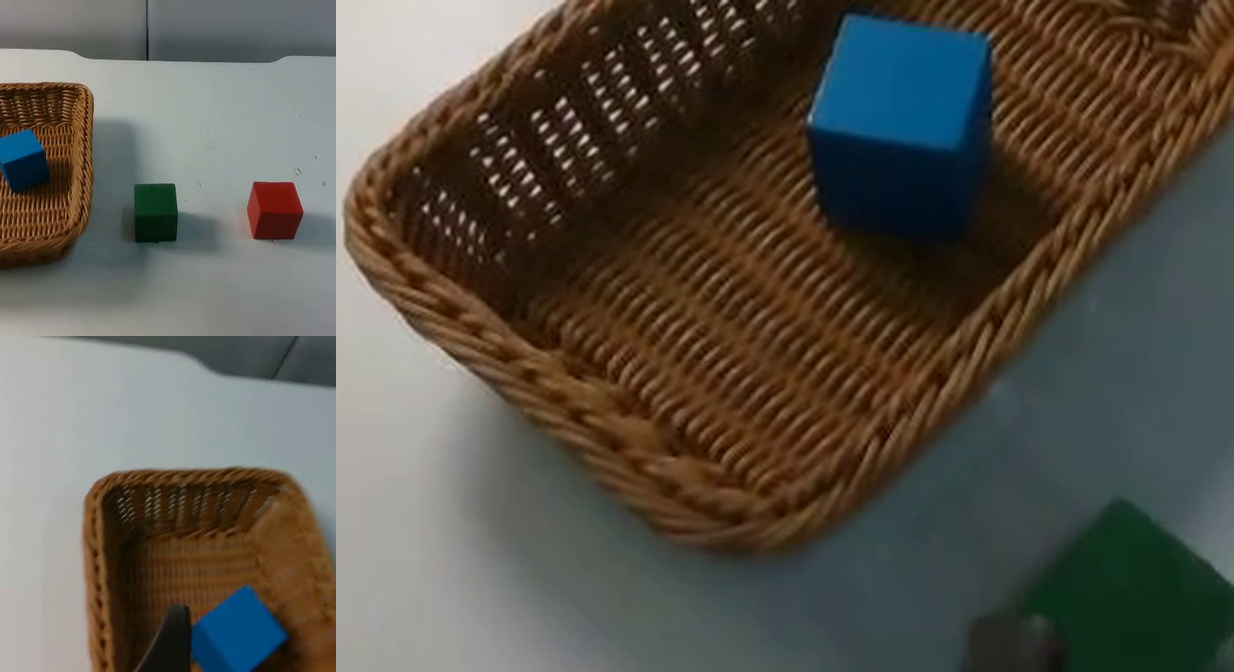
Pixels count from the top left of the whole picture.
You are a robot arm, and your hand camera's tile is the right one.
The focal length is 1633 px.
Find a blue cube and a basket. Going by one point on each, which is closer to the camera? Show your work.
Blue cube: at (896, 122), depth ≈ 52.4 cm
Basket: at (759, 504), depth ≈ 44.6 cm
Compare the depths: 44.6 < 52.4
Answer: basket
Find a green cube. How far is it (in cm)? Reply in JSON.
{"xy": [1138, 630], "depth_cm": 44.6}
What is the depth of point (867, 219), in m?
0.562
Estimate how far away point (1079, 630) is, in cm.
44.6
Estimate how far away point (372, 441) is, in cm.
53.9
